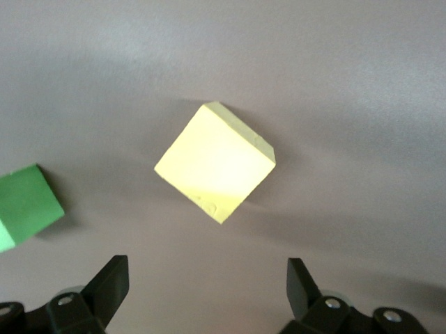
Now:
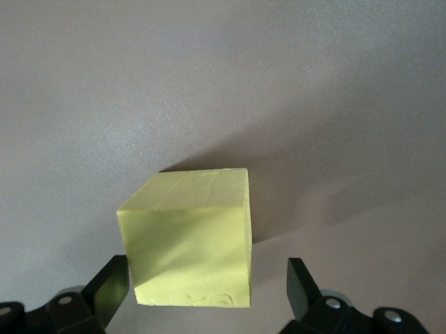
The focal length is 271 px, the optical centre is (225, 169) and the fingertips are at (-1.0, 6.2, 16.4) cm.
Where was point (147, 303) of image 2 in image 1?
[160, 173]
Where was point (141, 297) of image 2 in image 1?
[159, 167]
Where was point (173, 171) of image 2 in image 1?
[226, 108]
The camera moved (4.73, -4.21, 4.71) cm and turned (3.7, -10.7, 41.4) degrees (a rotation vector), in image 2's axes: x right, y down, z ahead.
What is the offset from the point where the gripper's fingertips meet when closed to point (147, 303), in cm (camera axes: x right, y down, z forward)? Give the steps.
Same point in image 1: (160, 173)
Lens distortion: small
Without the rotation = (160, 173) rotated by (-3.7, 10.7, -41.4) degrees = (232, 213)
Parallax in y = 213 - 303 = -90 px
Pixels from centre = 213 - 169 = 44 px
Depth = (focal length · move down - pixels from centre · move ahead) / parallax = (271 · (-4.21) - 44 · 4.71) / (-90) = (-1140.91 - 207.24) / (-90) = -1348.15 / (-90) = 15.0 cm
Right of the camera = (x - centre x) · depth / focal length = (147 - 225) · 15.0 / 271 = -4.3 cm
Down from the camera = (y - centre y) · depth / focal length = (303 - 169) · 15.0 / 271 = 7.4 cm
Offset = (right, down, depth) - fingertips = (-4.3, 7.4, 15.0) - (-1.0, 6.2, 16.4) = (-3.3, 1.2, -1.4) cm
Between the fingers? maybe
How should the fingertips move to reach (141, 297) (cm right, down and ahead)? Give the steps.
Same point in image 1: (159, 167)
Lens distortion: small
Without the rotation = (159, 167) rotated by (-3.7, 10.7, -41.4) degrees = (227, 209)
Parallax in y = 209 - 297 = -88 px
Pixels from centre = 209 - 169 = 40 px
Depth = (focal length · move down - pixels from centre · move ahead) / parallax = (271 · (-4.21) - 40 · 4.71) / (-88) = (-1140.91 - 188.4) / (-88) = -1329.31 / (-88) = 15.1 cm
Right of the camera = (x - centre x) · depth / focal length = (141 - 225) · 15.1 / 271 = -4.7 cm
Down from the camera = (y - centre y) · depth / focal length = (297 - 169) · 15.1 / 271 = 7.1 cm
Offset = (right, down, depth) - fingertips = (-4.7, 7.1, 15.1) - (-1.0, 6.2, 16.4) = (-3.7, 0.9, -1.3) cm
Between the fingers? maybe
